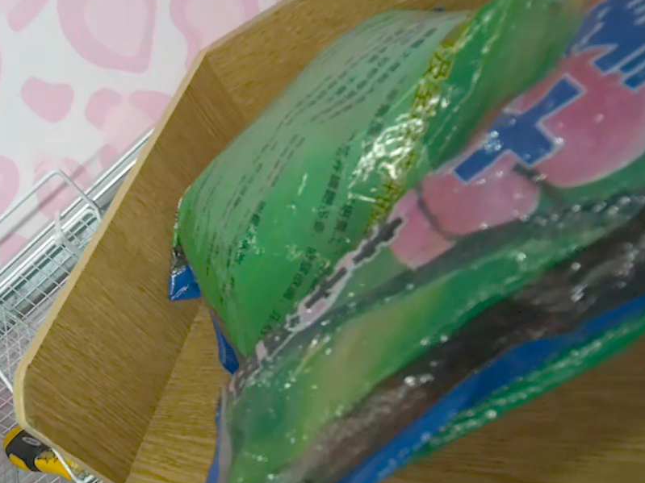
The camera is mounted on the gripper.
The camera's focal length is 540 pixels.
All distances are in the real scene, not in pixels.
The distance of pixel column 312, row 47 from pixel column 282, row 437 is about 28 cm.
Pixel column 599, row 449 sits 18 cm from the camera.
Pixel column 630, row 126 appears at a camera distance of 11 cm.
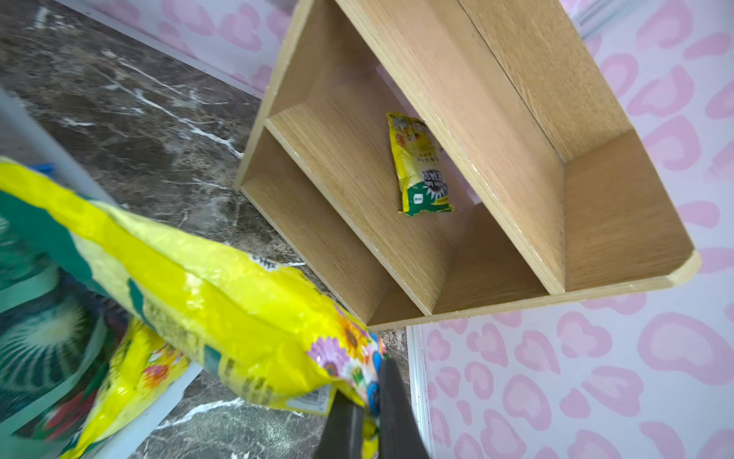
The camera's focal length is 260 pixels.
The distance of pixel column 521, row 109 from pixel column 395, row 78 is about 24 cm.
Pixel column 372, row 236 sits 32 cm from the camera.
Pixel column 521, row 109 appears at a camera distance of 34 cm.
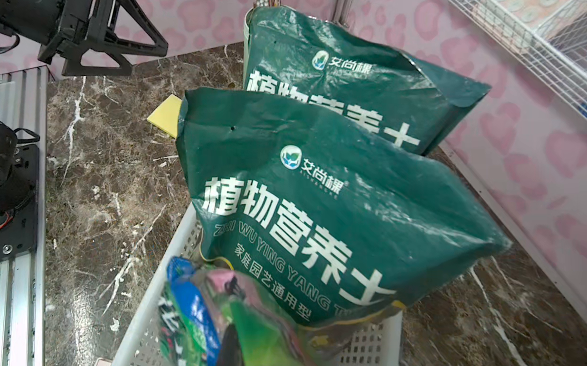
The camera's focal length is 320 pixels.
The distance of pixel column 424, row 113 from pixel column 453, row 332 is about 33 cm.
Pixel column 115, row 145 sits 55 cm from the camera.
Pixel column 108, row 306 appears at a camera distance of 42 cm.
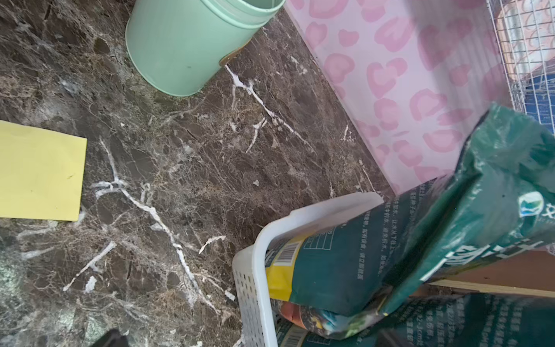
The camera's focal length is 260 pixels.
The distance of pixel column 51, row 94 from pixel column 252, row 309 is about 29 cm.
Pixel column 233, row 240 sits 34 cm from the camera.
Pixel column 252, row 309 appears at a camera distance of 28 cm.
